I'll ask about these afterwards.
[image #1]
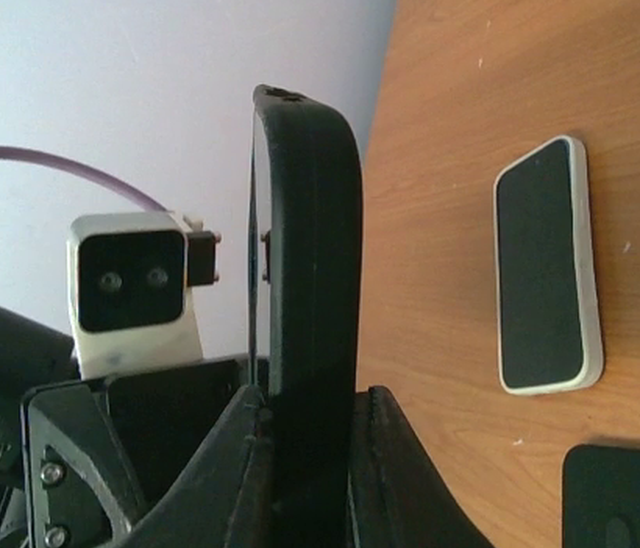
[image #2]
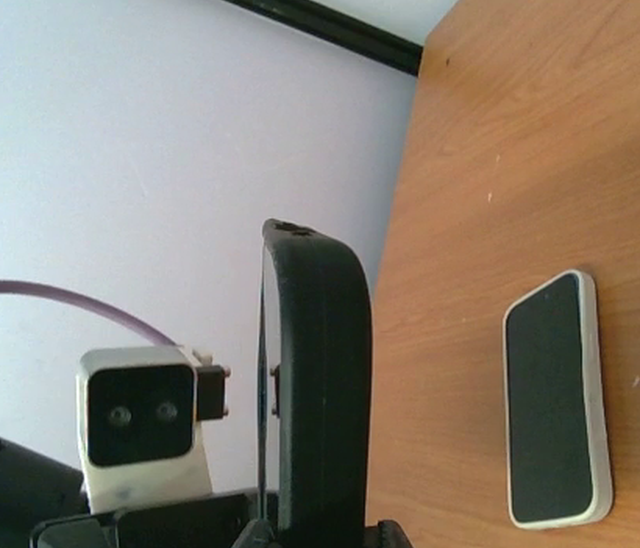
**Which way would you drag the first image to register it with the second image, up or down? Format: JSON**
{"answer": "down"}

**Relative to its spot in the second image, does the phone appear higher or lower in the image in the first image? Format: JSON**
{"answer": "higher"}

